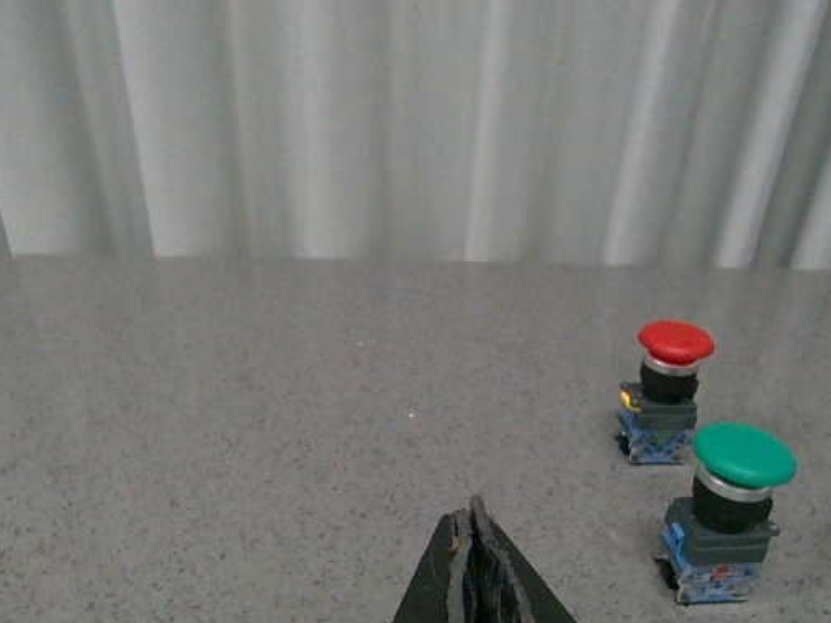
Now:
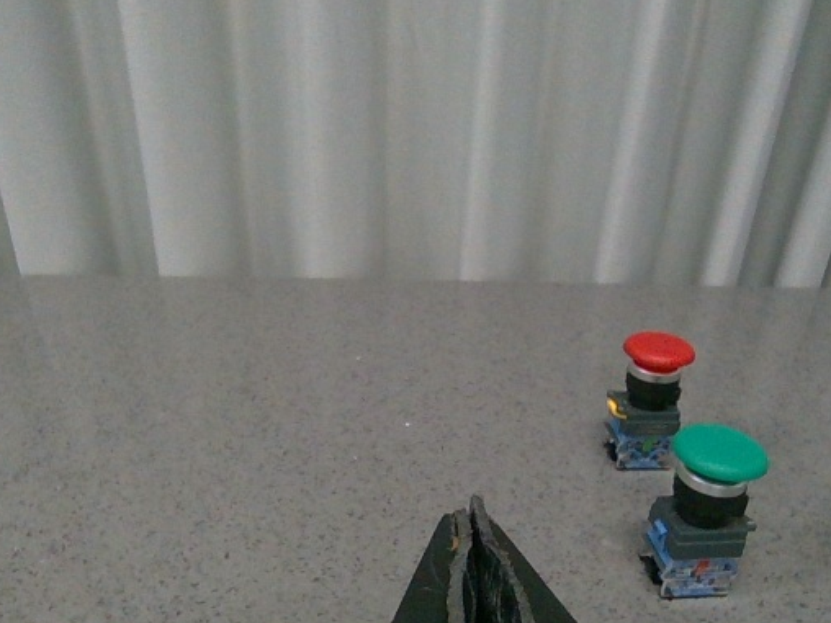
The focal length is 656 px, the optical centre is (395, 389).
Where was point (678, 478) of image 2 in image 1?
[698, 480]
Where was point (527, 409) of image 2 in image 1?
[535, 399]
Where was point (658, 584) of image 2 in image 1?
[674, 589]
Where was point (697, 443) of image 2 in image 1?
[719, 445]
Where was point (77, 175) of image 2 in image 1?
[68, 151]
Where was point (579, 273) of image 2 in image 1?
[588, 254]
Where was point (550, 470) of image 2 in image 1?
[559, 464]
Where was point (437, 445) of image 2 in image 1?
[442, 437]
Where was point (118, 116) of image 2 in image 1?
[110, 90]
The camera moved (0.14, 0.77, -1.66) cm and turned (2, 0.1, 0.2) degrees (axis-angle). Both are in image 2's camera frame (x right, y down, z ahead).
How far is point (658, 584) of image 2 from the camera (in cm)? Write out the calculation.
Same point in image 1: (674, 589)
Lens distortion: small
Without the rotation = (674, 589) rotated by (-2, -0.1, -0.2) degrees = (677, 613)
Disparity in y = 613 - 584 = 29 px
Pixels from centre = 613 - 389 = 224 px
Depth = (focal length × move down - pixels from centre × move ahead) / disparity = (656 × 0.77 - 224 × (-1.66)) / 29 = (505.12 - (-371.84)) / 29 = 876.96 / 29 = 30.2 cm
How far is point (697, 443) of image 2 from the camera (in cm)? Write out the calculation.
Same point in image 1: (719, 445)
Lens distortion: small
Without the rotation = (719, 445) rotated by (-2, -0.1, -0.2) degrees = (719, 467)
Disparity in y = 467 - 443 = 24 px
Pixels from centre = 467 - 389 = 78 px
Depth = (focal length × move down - pixels from centre × move ahead) / disparity = (656 × 0.77 - 78 × (-1.66)) / 24 = (505.12 - (-129.48)) / 24 = 634.6 / 24 = 26.4 cm
